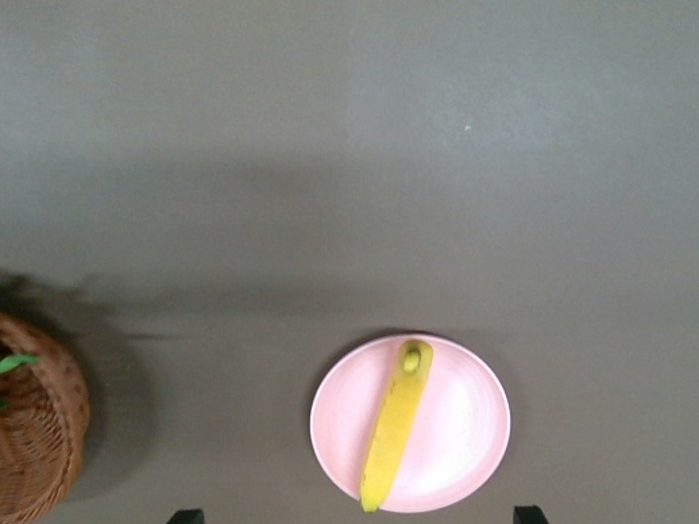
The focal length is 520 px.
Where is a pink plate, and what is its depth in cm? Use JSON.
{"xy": [459, 438], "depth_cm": 53.8}
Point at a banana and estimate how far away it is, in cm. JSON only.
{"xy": [413, 361], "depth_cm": 48.9}
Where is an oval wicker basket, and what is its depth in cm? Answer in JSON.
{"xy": [20, 451], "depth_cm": 52.5}
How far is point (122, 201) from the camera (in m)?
0.469
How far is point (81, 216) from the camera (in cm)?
47.2
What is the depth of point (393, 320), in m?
0.507
